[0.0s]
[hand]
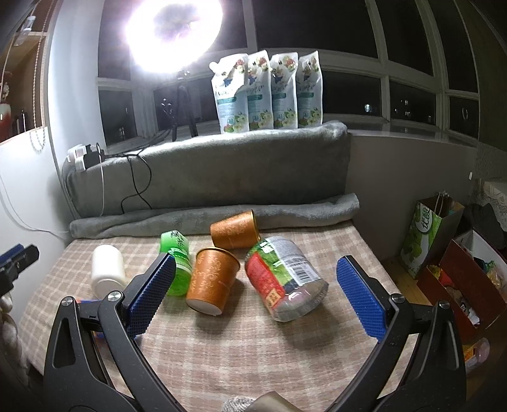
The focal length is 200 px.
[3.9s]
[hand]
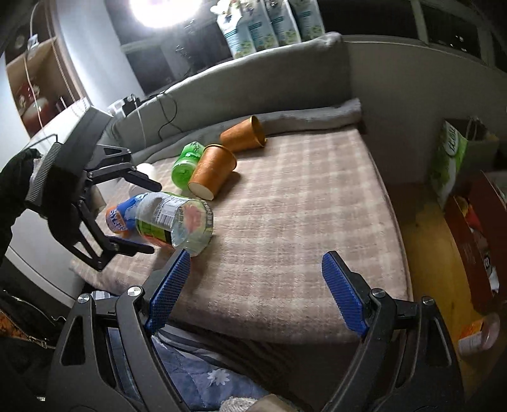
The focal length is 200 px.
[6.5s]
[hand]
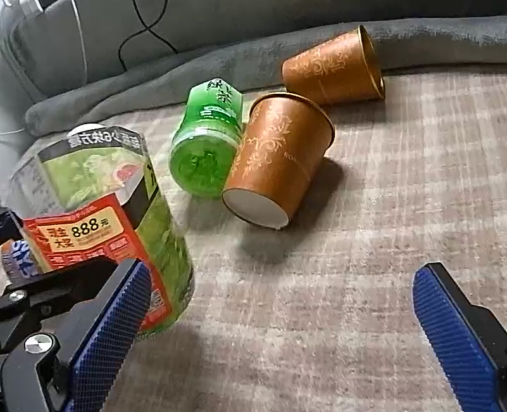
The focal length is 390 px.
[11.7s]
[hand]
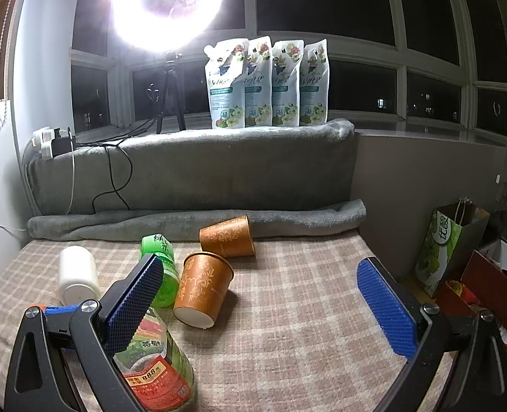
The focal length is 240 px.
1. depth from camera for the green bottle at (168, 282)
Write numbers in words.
Twenty-nine centimetres.
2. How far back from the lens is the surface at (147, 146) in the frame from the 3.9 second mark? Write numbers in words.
Sixty-three centimetres.
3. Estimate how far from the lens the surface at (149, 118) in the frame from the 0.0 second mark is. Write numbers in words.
One hundred four centimetres.
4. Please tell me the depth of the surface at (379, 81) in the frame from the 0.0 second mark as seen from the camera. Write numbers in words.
Ninety-six centimetres.
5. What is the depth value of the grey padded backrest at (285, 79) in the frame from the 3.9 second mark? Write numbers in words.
Thirty-nine centimetres.
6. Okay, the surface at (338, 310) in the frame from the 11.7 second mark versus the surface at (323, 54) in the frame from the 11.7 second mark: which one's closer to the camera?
The surface at (338, 310) in the frame from the 11.7 second mark.
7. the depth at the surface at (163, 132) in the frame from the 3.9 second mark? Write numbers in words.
Fifty-seven centimetres.
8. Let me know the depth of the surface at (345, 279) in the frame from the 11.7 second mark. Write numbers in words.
Thirty-three centimetres.
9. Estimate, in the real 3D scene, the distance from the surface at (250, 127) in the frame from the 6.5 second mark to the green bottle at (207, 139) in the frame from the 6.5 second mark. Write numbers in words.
Four centimetres.
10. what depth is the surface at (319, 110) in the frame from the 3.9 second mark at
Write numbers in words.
Thirty-eight centimetres.
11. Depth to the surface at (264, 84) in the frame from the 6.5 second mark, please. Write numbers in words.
Forty-four centimetres.
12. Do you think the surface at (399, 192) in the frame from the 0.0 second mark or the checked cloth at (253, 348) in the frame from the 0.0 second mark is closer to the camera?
The checked cloth at (253, 348) in the frame from the 0.0 second mark.
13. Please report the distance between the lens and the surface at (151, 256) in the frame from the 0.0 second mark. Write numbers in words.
Thirty-seven centimetres.
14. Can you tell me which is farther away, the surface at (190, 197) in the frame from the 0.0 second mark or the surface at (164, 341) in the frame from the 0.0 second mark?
The surface at (190, 197) in the frame from the 0.0 second mark.
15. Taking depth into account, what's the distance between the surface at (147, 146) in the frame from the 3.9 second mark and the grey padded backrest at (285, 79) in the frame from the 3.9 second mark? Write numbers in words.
Fifty-three centimetres.
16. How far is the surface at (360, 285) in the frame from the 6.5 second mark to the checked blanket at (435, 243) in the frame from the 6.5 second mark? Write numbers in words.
Six centimetres.
